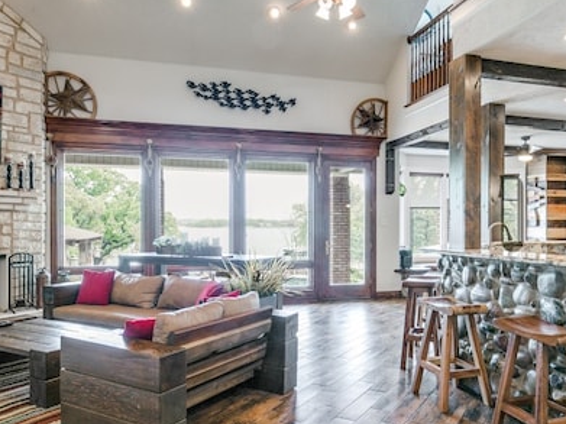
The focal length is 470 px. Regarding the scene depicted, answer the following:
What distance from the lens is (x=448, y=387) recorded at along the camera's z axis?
3.07m

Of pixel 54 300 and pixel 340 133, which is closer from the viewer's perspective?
pixel 54 300

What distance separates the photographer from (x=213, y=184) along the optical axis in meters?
7.36

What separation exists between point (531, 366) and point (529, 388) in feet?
0.47

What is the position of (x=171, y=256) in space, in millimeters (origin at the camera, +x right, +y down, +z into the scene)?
(-1302, 538, 5689)

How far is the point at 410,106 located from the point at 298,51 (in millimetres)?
1849

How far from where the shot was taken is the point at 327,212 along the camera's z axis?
7.58m

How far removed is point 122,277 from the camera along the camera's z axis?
5.09 m

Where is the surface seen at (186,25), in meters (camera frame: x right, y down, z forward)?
(-1.30, -2.55, 6.69)

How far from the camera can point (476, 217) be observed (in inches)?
151

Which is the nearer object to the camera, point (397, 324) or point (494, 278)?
point (494, 278)

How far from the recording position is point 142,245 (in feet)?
23.0

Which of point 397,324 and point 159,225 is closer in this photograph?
point 397,324

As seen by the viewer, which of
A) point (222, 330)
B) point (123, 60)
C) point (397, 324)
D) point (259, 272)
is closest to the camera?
point (222, 330)

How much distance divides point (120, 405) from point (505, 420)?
7.73ft

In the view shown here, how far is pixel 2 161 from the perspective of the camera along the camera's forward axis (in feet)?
20.1

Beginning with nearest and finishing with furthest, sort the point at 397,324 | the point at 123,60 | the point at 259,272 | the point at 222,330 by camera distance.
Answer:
the point at 222,330, the point at 259,272, the point at 397,324, the point at 123,60

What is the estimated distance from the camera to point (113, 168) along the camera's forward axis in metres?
7.06

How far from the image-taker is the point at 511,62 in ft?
12.9

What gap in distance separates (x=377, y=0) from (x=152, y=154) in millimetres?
3833

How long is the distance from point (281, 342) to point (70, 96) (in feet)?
16.7

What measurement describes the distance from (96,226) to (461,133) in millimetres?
5261

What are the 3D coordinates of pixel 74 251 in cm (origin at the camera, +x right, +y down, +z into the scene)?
(-292, 56, 692)
